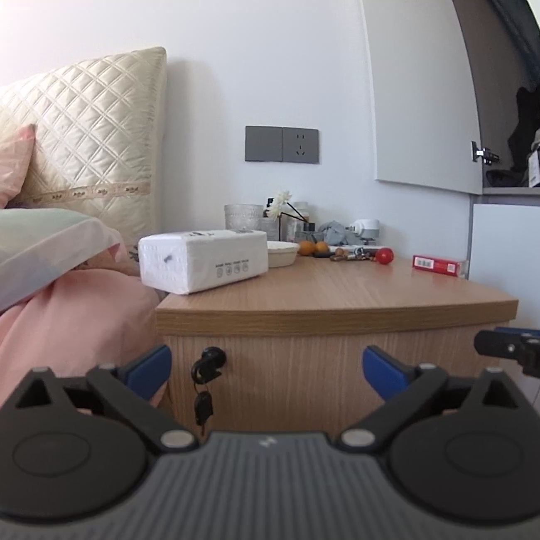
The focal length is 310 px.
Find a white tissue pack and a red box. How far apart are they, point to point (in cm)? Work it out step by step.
White tissue pack: pixel (202, 260), depth ≈ 29.9 cm
Red box: pixel (439, 265), depth ≈ 42.5 cm
Difference across the image ≈ 32.8 cm
Depth difference = 42.5 − 29.9 = 12.6 cm
Total distance = √(difference across the image² + depth difference²) = √(32.8² + 12.6²) = 35.1 cm
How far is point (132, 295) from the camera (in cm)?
43.9
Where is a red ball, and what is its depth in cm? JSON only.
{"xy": [385, 256], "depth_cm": 49.5}
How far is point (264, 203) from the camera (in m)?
0.69
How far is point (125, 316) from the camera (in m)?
0.38
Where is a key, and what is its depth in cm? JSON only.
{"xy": [206, 374], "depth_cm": 25.3}
